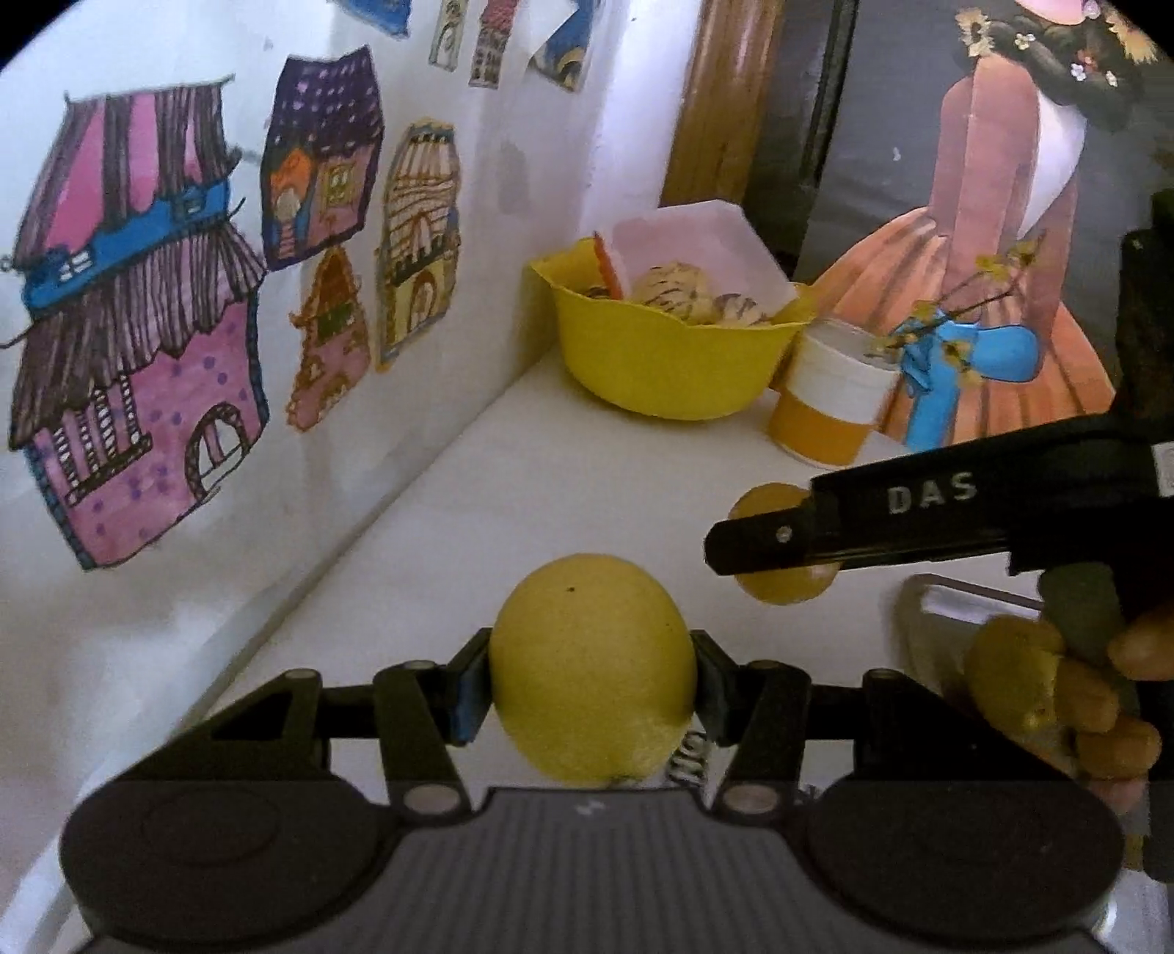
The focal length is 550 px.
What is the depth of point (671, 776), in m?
0.173
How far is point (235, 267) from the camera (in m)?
0.106
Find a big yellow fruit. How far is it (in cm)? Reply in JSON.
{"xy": [593, 664], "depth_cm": 11.1}
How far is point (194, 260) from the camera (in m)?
0.093
